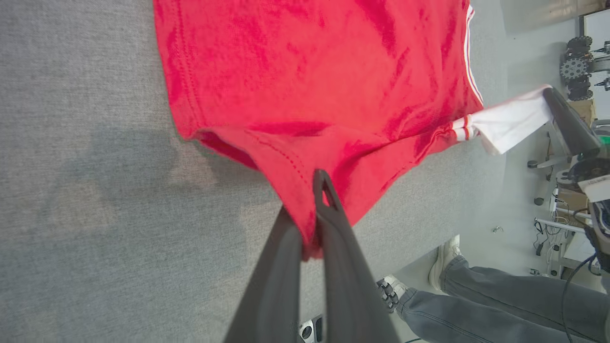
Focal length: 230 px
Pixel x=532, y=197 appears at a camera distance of 186 cm.
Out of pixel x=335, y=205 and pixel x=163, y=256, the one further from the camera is pixel x=163, y=256.
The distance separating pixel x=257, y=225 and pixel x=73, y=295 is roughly 12 cm.
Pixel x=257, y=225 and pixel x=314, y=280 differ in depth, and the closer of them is pixel x=257, y=225.
